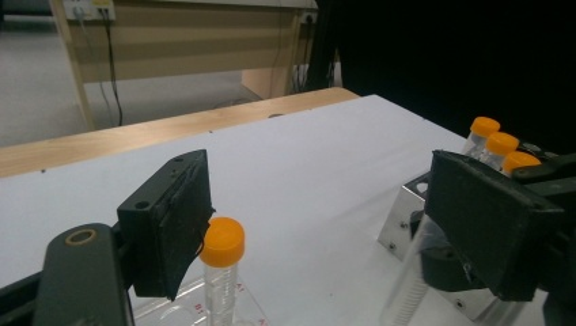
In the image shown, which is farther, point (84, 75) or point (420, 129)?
point (84, 75)

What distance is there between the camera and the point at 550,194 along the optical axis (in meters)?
0.139

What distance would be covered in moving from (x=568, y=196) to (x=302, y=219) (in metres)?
0.216

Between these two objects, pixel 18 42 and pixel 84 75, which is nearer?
pixel 84 75

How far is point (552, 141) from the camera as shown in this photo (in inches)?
34.29

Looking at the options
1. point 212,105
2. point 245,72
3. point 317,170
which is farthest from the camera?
point 245,72

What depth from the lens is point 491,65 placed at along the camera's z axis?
0.957 metres

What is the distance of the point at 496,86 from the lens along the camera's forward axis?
0.959 metres

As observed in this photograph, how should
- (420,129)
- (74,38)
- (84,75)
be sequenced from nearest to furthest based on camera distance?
(420,129), (74,38), (84,75)

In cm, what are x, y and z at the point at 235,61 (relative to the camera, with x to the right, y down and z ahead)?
(-29.6, -57.7, 167.5)

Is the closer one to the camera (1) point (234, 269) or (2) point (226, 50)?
(1) point (234, 269)

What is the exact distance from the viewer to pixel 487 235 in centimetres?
7.3

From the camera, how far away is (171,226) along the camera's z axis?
7.0 cm

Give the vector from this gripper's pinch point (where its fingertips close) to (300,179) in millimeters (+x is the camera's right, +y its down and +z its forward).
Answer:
(7, 19, 259)

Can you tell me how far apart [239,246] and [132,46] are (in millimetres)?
1523

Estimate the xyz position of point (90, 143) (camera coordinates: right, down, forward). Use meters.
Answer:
(-0.274, -0.028, 0.407)

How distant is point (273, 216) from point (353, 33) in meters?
1.354

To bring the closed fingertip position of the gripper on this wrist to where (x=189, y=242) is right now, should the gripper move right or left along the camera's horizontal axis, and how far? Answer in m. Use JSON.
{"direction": "left", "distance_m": 0.036}

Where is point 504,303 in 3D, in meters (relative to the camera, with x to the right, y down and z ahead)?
(0.193, 0.125, 0.260)

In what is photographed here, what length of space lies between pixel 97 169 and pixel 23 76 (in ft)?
8.331

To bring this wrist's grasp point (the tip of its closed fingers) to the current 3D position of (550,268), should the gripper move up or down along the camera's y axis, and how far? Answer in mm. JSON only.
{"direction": "down", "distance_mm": 20}

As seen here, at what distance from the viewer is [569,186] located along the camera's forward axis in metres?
0.142

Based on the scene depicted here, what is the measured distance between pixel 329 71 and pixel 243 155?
52.54 inches

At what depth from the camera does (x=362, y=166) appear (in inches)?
16.33

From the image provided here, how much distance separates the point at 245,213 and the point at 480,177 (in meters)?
0.257

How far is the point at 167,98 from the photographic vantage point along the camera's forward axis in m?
2.051

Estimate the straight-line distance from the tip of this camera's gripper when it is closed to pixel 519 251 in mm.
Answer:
65
